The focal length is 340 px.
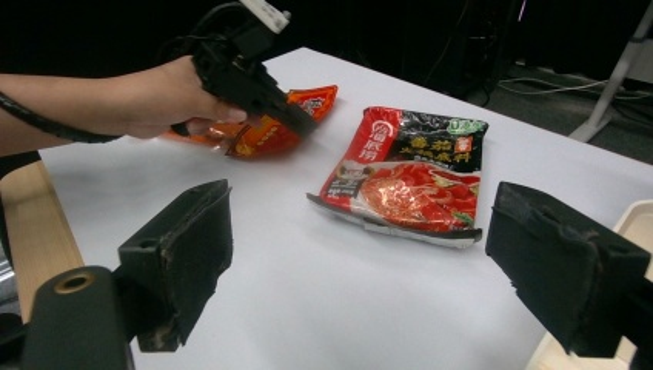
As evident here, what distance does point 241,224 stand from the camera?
335mm

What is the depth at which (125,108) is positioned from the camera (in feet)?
1.001

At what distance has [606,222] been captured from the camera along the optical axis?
1.001 ft

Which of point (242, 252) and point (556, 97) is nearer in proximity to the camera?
point (242, 252)

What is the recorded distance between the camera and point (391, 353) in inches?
9.11

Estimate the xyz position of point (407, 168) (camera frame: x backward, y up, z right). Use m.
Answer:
(-0.334, 0.016, 0.081)

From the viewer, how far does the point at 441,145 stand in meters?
0.391

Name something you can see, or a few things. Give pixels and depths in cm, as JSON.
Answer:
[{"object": "red snack packet", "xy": [265, 134], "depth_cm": 44.0}]

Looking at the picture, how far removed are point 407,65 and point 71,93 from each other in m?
1.452

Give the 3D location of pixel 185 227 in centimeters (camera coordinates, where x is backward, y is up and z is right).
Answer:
(-7.1, -0.9, -3.0)

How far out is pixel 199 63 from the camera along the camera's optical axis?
301 mm

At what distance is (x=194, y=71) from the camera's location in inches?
12.55

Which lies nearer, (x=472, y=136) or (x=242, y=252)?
(x=242, y=252)

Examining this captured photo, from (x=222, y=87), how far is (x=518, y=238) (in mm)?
283

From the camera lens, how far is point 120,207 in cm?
36.5

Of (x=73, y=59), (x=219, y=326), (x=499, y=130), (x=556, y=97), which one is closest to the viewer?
(x=219, y=326)

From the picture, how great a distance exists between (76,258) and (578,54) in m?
2.306

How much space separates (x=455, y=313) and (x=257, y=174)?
0.825ft
